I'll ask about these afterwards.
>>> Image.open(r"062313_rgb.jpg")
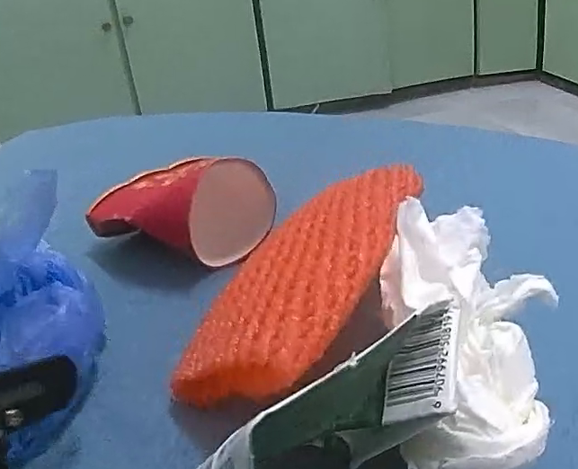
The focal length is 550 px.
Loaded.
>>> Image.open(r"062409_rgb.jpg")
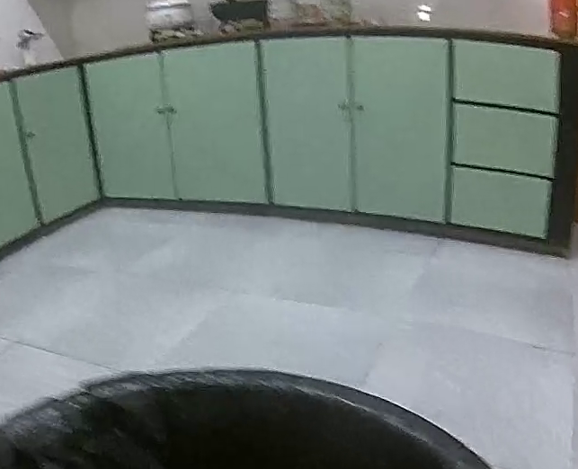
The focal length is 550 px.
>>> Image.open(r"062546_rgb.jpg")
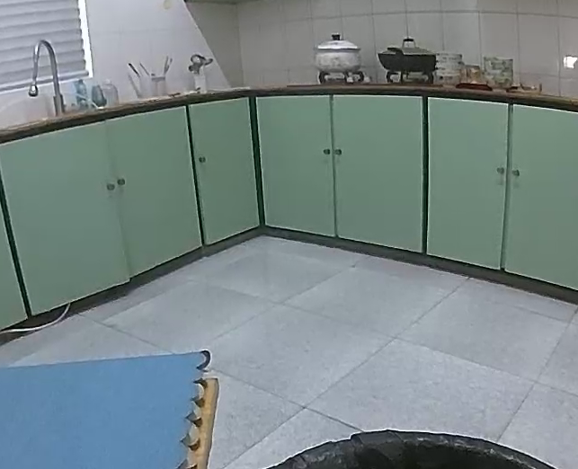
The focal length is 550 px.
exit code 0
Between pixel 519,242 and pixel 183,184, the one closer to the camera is pixel 519,242.
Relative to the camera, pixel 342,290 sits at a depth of 217.4 centimetres.
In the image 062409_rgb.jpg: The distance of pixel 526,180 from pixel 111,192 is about 188.7 centimetres.
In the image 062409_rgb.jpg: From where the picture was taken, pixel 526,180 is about 183.9 centimetres away.
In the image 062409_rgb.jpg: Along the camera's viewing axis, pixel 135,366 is 129.3 centimetres out.
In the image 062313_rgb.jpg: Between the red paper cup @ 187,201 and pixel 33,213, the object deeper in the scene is the red paper cup @ 187,201.
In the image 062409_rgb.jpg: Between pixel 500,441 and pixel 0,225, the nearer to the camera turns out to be pixel 500,441.
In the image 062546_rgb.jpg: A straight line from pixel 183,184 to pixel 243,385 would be 121.4 centimetres long.
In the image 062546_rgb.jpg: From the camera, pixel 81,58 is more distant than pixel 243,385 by 102.1 centimetres.
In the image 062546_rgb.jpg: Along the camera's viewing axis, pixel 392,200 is 243.0 centimetres out.
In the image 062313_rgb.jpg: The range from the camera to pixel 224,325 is 18.4 centimetres.
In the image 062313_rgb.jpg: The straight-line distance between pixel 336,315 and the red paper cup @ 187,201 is 10.2 centimetres.
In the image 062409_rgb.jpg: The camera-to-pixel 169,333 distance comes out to 144.1 centimetres.
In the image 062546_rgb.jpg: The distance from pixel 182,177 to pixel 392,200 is 93.2 centimetres.
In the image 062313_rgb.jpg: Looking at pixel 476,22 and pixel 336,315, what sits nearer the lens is pixel 336,315.
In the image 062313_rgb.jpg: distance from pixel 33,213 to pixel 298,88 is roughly 174.9 centimetres
